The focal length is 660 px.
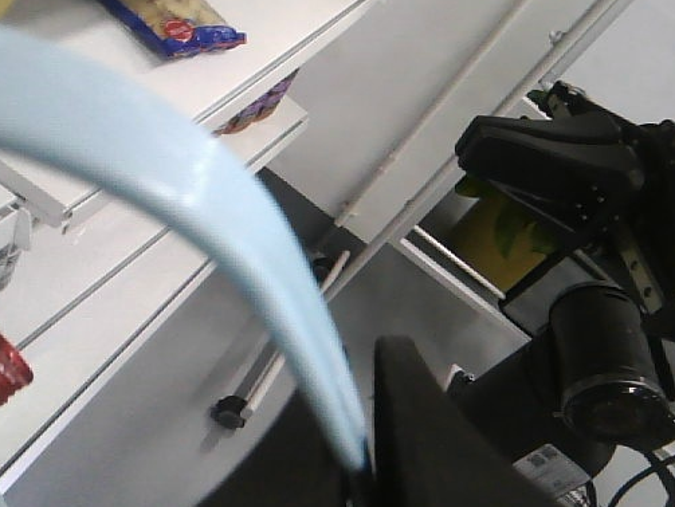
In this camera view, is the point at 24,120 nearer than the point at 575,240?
Yes

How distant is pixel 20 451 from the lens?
2.915ft

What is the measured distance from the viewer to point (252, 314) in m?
1.484

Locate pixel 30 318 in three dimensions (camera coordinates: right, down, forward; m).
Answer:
(-0.341, 0.072, 0.757)

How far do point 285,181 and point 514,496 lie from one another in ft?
5.157

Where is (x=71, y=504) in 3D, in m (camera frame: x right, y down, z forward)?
(-0.410, 0.388, 1.070)

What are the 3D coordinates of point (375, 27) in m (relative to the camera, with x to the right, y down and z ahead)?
(0.075, -0.461, 1.332)

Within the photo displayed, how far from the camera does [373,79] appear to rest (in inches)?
55.15

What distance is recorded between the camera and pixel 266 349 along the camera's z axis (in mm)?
1462

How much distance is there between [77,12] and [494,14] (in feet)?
2.811

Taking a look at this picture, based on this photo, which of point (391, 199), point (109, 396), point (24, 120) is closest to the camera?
point (24, 120)

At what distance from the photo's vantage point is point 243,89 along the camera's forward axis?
71.7cm

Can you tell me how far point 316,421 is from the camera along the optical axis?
0.284 feet

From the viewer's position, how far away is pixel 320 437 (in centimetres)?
8.4

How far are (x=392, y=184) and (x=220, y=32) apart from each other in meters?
0.884

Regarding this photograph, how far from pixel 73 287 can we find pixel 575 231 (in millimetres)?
662

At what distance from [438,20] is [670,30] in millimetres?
428

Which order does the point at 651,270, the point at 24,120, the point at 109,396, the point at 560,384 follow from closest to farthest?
the point at 24,120
the point at 651,270
the point at 560,384
the point at 109,396

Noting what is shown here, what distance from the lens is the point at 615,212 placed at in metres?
0.298

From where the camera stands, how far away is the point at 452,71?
4.405 feet

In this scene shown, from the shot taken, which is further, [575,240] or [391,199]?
[391,199]

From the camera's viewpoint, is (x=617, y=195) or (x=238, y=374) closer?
(x=617, y=195)

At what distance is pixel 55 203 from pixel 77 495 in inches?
29.57
